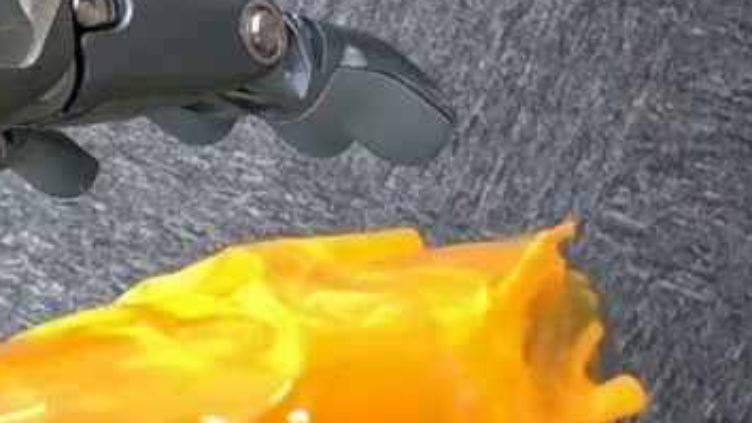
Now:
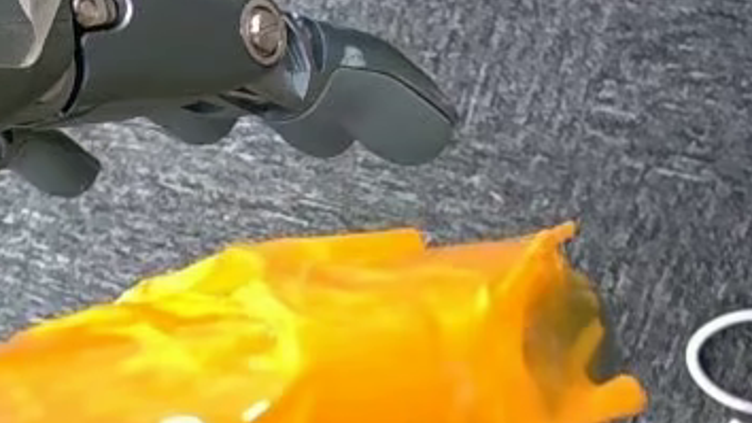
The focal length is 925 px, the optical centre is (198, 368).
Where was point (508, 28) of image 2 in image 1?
[530, 122]
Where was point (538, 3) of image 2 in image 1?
[562, 101]
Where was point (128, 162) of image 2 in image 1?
[135, 200]
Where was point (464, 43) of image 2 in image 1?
[484, 130]
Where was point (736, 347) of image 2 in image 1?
out of view
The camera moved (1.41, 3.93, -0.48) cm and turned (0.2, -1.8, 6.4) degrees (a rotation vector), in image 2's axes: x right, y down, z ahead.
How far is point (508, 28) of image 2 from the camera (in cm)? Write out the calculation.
Match in image 1: (530, 122)
Lens distortion: small
Corrected for the turn = (530, 122) rotated by (-0.2, 1.8, -6.4) degrees = (533, 85)
Parallax in y = 85 - 28 = 57 px
Pixels from centre = 85 - 368 = -283 px
Depth = (focal length * move down - pixels from centre * move ahead) / parallax = (925 * 3.93 - (-283) * (-0.48)) / 57 = (3635.25 - 135.84) / 57 = 3499.41 / 57 = 61.4 cm
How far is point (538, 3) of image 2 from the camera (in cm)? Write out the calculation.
Match in image 1: (562, 101)
Lens distortion: small
Corrected for the turn = (562, 101) rotated by (-0.2, 1.8, -6.4) degrees = (563, 60)
Parallax in y = 60 - 3 = 57 px
Pixels from centre = 60 - 368 = -308 px
Depth = (focal length * move down - pixels from centre * move ahead) / parallax = (925 * 3.93 - (-308) * (-0.48)) / 57 = (3635.25 - 147.84) / 57 = 3487.41 / 57 = 61.2 cm
